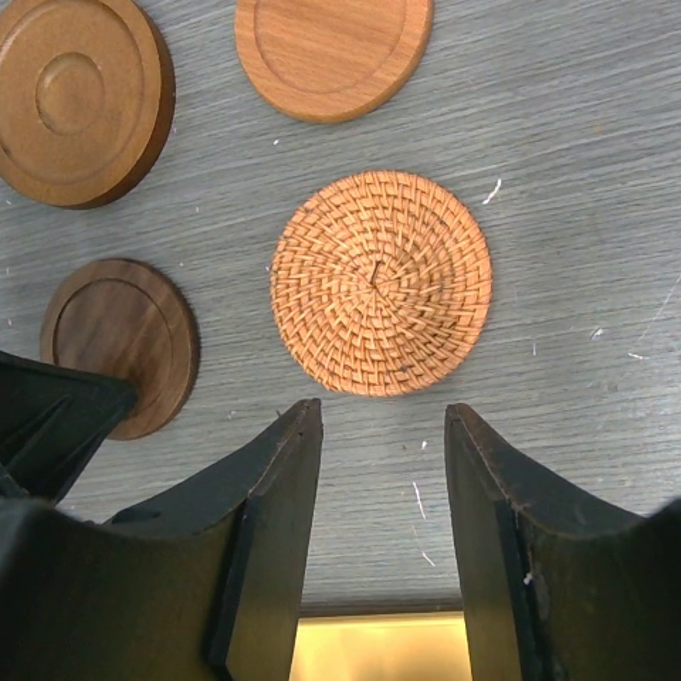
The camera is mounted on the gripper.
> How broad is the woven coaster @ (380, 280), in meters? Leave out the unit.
0.098
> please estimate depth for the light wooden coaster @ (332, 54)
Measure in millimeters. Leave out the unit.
241
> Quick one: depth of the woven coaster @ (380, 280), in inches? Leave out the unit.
9.5
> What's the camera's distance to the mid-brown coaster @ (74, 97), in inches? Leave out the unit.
10.7
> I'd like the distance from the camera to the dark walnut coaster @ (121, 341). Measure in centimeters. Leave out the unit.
27.3
